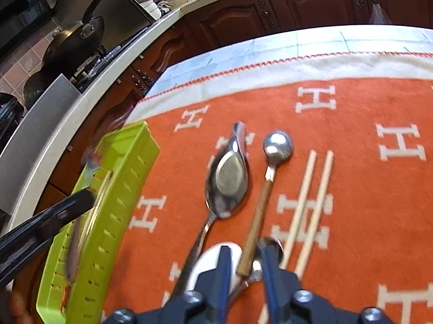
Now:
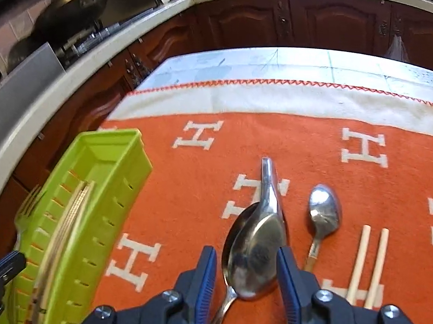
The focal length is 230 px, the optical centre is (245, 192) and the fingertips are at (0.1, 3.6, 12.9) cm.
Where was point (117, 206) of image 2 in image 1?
[135, 177]
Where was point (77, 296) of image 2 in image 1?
[107, 244]
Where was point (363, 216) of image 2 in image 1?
[312, 145]
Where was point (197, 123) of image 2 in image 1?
[191, 111]
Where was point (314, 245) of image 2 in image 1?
[269, 171]
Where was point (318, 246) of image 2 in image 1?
[273, 172]
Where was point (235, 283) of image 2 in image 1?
[216, 210]
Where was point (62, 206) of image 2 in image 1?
[95, 190]
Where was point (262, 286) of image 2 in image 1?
[234, 208]
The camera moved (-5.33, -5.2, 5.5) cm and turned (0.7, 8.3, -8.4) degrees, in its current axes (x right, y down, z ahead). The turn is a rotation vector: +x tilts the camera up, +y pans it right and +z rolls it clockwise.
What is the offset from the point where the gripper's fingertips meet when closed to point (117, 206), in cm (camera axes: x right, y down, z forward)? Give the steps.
Same point in image 1: (135, 177)
Lens distortion: too large to triangulate
Estimated depth ≈ 18.4 cm
Right of the camera ≈ -11.6 cm
Down from the camera ≈ 1.2 cm
From the fingertips = (right, down, depth) - fingertips = (-11.6, 1.2, 18.4) - (0.1, 3.6, 12.9) = (-11.7, -2.4, 5.5) cm
Between the fingers? no
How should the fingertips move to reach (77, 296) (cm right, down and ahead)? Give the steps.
Same point in image 1: (107, 244)
Lens distortion: too large to triangulate
Estimated depth ≈ 13.9 cm
Right of the camera ≈ -14.1 cm
Down from the camera ≈ 8.7 cm
From the fingertips = (right, down, depth) - fingertips = (-14.1, 8.7, 13.9) - (0.1, 3.6, 12.9) = (-14.2, 5.1, 1.0) cm
Between the fingers? no
